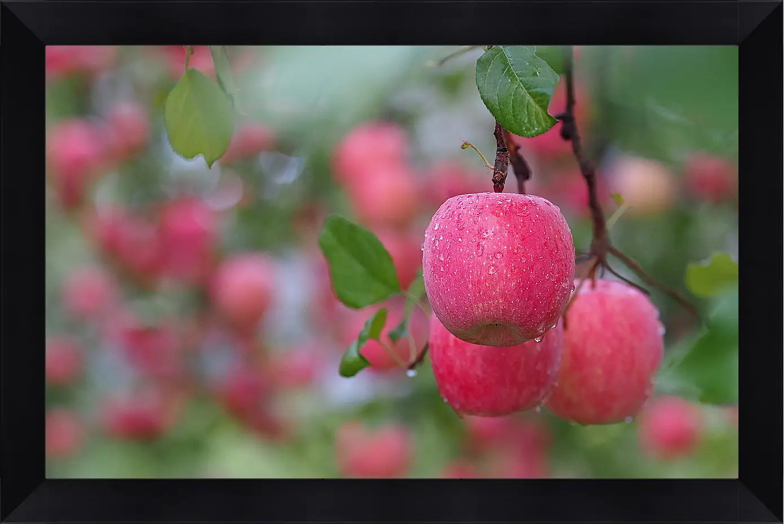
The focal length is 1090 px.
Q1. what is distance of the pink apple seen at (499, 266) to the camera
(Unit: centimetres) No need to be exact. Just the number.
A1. 52

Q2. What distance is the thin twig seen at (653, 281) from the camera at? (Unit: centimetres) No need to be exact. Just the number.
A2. 70

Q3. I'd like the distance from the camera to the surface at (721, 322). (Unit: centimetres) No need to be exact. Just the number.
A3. 82

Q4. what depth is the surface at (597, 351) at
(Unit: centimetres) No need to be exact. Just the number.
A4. 68

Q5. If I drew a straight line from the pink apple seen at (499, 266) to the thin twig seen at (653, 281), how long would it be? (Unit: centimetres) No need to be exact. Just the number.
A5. 21

